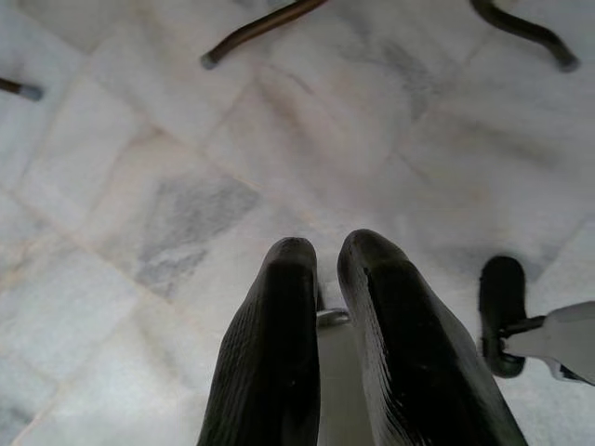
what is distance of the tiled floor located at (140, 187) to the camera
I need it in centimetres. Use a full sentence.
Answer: From the viewpoint of this photo, the tiled floor located at (140, 187) is 68.2 centimetres away.
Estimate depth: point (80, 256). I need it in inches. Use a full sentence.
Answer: The camera sees point (80, 256) at a depth of 26.9 inches.
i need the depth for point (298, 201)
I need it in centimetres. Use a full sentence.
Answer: Measured from the camera, point (298, 201) is 66.3 centimetres away.
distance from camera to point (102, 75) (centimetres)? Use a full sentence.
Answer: In camera coordinates, point (102, 75) has a depth of 71.7 centimetres.
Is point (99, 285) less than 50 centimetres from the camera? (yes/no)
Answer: No
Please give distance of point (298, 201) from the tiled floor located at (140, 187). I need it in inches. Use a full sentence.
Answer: The estimated distance from the tiled floor located at (140, 187) to point (298, 201) is 11.3 inches.
